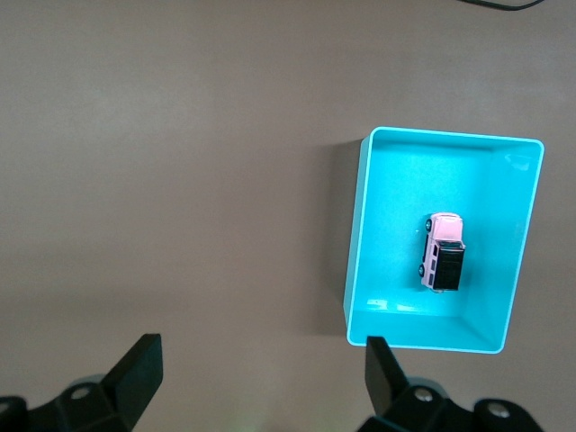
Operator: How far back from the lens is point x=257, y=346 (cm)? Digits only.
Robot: 60.3
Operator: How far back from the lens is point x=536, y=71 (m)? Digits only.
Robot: 0.531
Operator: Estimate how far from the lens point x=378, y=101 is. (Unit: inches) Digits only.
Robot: 21.1
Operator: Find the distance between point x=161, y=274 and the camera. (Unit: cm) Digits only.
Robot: 57.9
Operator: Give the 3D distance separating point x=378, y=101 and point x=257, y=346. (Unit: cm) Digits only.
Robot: 45.1
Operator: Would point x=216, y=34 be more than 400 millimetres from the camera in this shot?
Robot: Yep
